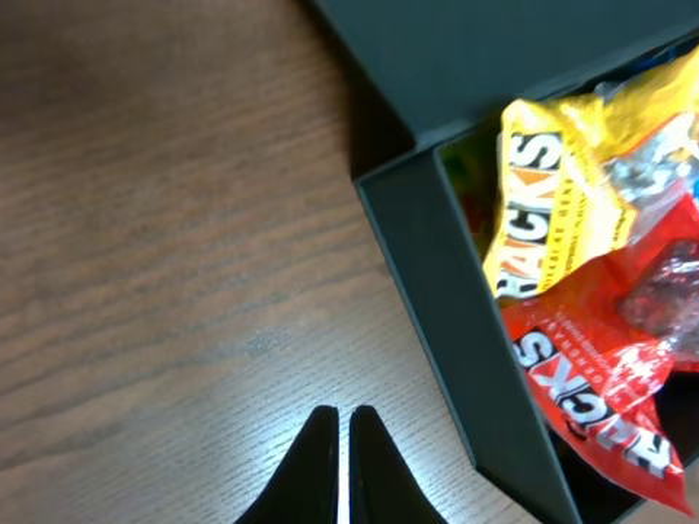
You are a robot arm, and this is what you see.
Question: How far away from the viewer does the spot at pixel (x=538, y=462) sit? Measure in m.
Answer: 0.197 meters

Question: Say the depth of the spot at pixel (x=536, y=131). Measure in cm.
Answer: 17.4 centimeters

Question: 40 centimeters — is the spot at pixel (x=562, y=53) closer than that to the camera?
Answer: yes

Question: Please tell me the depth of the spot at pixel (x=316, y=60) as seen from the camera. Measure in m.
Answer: 0.239 meters

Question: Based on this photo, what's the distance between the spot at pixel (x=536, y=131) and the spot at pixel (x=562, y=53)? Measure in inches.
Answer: 1.7 inches

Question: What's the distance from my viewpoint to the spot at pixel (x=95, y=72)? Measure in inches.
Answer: 8.2 inches

